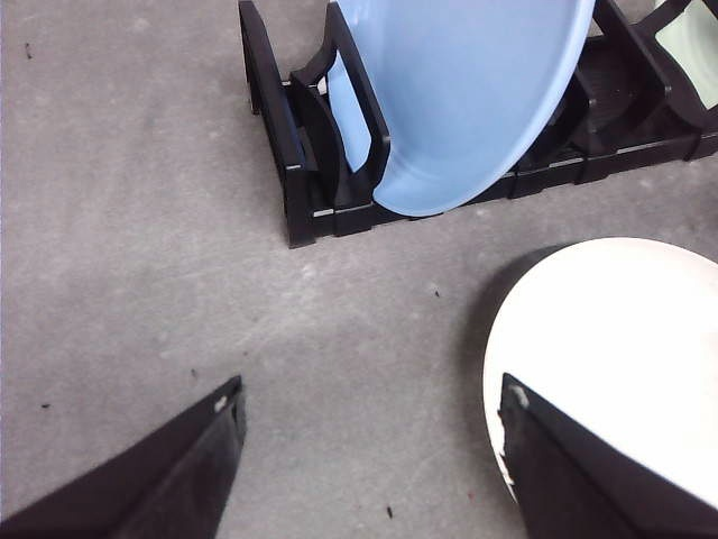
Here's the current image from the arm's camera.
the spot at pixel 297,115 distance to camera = 13.3 inches
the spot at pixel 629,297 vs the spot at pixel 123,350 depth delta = 1.8 inches
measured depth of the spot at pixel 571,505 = 3.4 inches
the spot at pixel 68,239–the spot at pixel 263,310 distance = 4.8 inches
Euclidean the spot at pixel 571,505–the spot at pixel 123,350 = 10.0 inches
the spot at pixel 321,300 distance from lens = 12.0 inches
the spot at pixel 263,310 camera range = 11.7 inches
